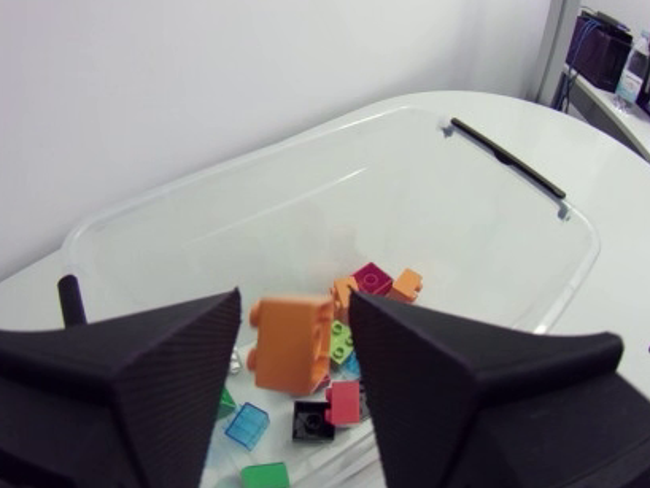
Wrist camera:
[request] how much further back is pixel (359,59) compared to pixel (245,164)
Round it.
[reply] 0.35 m
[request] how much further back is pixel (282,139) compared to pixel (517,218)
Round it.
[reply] 0.32 m
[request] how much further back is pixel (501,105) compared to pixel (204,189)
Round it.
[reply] 0.48 m
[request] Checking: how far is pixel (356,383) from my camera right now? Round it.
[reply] 0.25 m
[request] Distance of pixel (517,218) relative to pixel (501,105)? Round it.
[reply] 0.59 m
